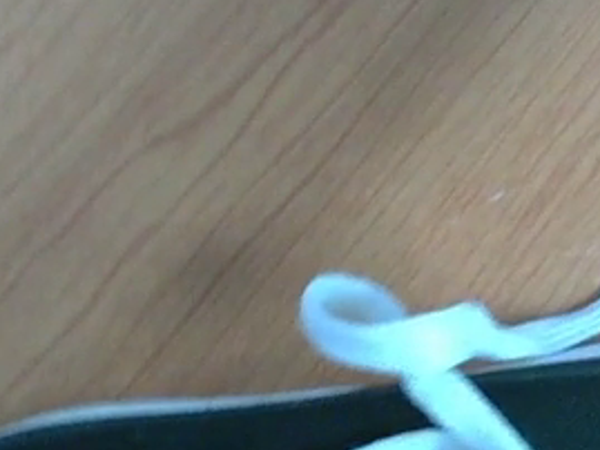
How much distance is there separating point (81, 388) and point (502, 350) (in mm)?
94

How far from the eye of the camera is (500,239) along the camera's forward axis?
20.9 centimetres

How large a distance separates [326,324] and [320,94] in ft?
0.271

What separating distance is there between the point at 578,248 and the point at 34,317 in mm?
129

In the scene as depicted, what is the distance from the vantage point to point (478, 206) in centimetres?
21.1

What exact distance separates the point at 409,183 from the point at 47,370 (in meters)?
0.094

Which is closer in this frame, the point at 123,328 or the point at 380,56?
the point at 123,328

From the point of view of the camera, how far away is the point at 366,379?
198 millimetres

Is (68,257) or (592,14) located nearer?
(68,257)

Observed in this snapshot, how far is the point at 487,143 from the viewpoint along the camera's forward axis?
215 mm

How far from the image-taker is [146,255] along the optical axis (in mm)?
204

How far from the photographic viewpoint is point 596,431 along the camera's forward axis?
0.169 m

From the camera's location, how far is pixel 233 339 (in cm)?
20.0

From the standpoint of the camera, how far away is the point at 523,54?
0.222 meters

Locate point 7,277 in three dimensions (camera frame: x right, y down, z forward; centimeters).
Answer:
(-6.6, 1.2, 20.1)

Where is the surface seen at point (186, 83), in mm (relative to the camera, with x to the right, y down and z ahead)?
(-27, -33, 216)

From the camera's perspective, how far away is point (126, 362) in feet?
0.648

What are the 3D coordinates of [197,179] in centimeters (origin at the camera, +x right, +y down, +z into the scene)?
(-2.4, -1.0, 20.9)
